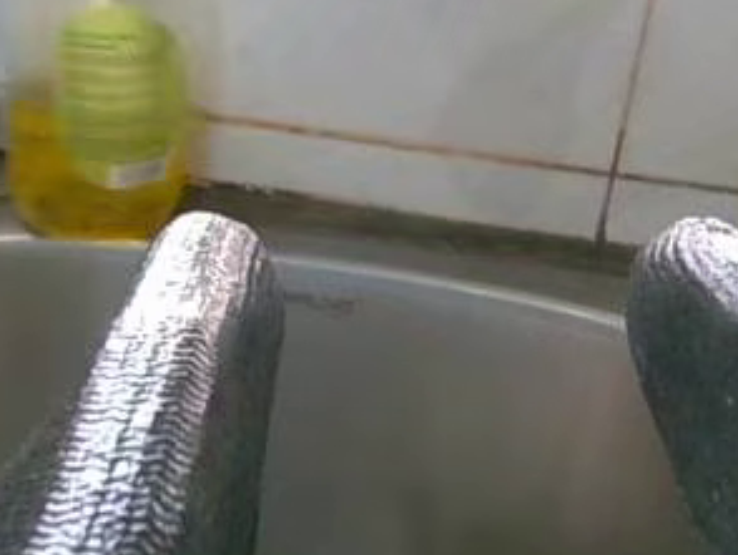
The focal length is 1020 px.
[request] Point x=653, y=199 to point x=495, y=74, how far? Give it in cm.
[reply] 9.5 centimeters
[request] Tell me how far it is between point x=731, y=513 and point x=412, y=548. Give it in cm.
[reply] 39.6 centimeters
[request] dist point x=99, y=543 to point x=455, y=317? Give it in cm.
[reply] 36.7 centimeters
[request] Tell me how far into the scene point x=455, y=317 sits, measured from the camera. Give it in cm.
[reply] 42.2 centimeters
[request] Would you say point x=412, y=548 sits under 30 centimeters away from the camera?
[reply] no
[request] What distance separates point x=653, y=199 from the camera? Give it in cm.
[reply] 45.9 centimeters
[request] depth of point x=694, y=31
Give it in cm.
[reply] 42.5 centimeters
